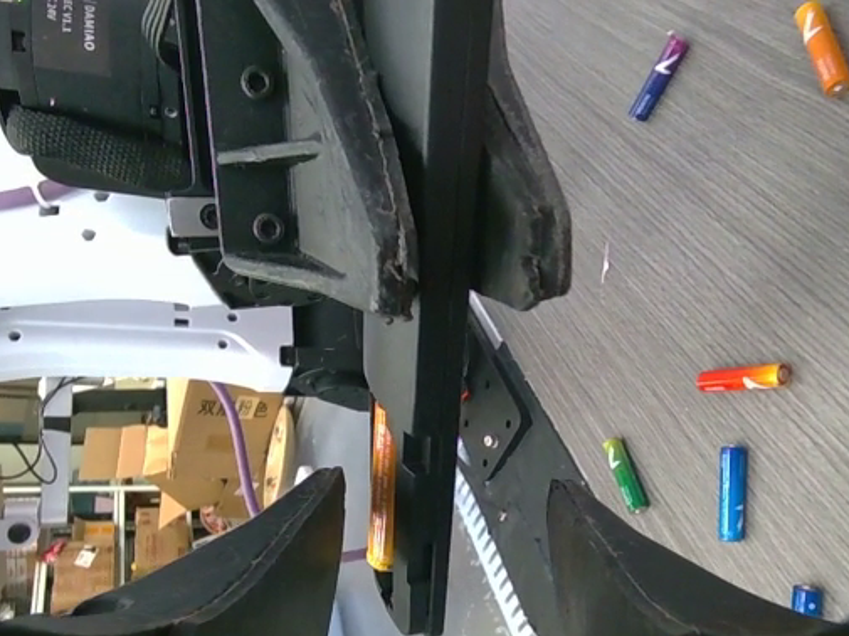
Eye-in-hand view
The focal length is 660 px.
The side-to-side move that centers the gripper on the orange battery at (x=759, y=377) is 133 mm right.
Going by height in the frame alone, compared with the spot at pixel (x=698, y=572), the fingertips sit higher.
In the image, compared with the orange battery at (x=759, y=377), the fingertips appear lower.
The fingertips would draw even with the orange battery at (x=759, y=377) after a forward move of 109 mm.
